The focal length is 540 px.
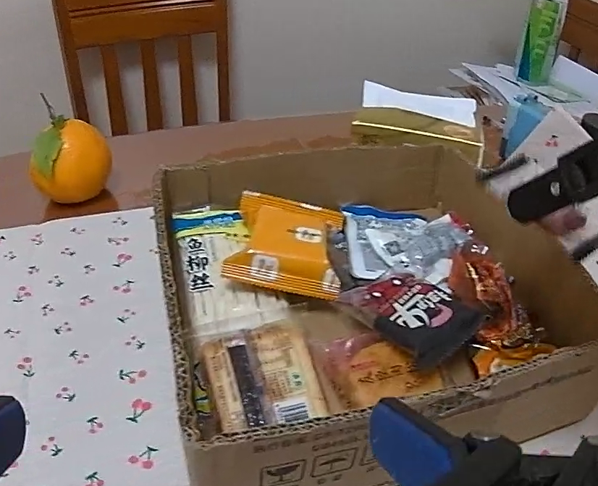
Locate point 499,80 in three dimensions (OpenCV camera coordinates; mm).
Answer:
(506, -396, 1224)

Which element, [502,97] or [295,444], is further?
[502,97]

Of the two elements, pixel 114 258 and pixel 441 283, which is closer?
pixel 441 283

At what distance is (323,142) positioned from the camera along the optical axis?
61.7 centimetres

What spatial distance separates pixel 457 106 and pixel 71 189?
0.410 m

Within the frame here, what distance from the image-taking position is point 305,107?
1.389m

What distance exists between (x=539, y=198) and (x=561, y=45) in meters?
1.500

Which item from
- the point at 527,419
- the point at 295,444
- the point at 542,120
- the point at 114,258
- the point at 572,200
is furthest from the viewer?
the point at 542,120

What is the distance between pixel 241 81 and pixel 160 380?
1.092 meters

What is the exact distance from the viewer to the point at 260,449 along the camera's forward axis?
0.204 meters

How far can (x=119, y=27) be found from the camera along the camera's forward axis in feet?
3.433

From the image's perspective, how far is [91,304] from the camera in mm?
367

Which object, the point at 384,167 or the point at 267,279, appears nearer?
the point at 267,279

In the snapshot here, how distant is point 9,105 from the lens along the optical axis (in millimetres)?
1119

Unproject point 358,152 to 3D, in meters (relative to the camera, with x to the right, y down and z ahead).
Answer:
(0.049, -0.073, 0.436)

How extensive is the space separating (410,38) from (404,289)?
1.226 meters

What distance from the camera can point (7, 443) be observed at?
10.9cm

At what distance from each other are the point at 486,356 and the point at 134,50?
3.454ft

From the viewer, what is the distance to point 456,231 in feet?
1.324

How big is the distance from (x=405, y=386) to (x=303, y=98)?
3.886ft

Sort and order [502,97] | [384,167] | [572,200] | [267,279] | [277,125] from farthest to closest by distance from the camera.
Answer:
1. [502,97]
2. [277,125]
3. [384,167]
4. [267,279]
5. [572,200]

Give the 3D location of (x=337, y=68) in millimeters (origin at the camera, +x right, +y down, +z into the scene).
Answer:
(110, -452, 1356)

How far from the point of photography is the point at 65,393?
0.299 metres
